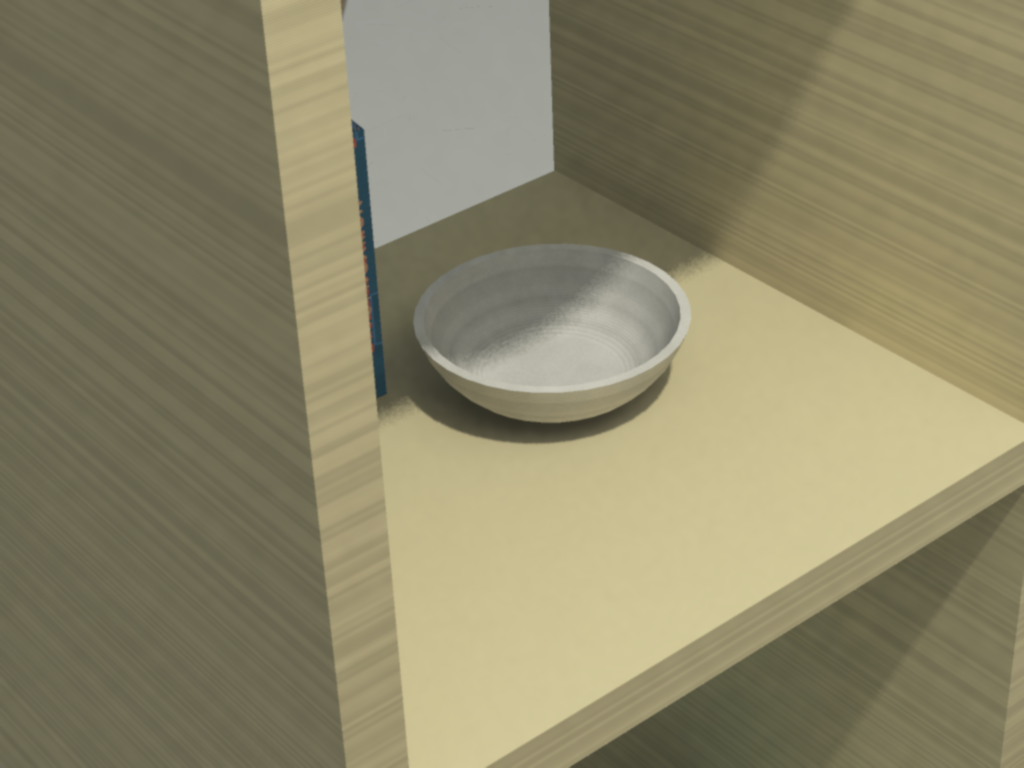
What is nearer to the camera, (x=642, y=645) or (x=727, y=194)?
(x=642, y=645)

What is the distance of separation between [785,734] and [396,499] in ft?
0.778

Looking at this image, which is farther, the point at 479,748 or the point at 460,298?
the point at 460,298

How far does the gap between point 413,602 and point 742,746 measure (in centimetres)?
27.3

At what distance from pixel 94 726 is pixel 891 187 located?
0.892ft

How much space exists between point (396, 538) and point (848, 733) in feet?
0.754

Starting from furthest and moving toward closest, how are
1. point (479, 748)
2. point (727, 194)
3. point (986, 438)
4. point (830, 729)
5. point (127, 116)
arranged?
point (830, 729)
point (727, 194)
point (986, 438)
point (479, 748)
point (127, 116)

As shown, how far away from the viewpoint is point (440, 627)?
1.810 feet

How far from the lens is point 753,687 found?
777mm

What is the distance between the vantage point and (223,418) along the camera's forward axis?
17.90 inches

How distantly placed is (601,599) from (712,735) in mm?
270

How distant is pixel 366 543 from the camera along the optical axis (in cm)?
44.9

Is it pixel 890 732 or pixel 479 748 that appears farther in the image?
pixel 890 732

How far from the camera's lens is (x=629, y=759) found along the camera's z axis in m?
0.868

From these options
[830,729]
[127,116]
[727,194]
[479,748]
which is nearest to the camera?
[127,116]

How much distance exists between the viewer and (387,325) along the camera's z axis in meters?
0.671

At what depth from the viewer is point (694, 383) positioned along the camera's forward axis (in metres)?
0.638

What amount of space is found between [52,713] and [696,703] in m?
0.272

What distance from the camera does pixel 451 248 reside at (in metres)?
0.708

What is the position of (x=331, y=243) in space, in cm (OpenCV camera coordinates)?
(-3.4, -2.6, 40.8)

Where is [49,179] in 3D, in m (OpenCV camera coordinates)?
(-0.102, -0.045, 0.478)

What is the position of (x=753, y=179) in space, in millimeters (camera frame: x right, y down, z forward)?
(74, -63, 667)

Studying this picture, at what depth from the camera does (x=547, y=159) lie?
137.3 centimetres
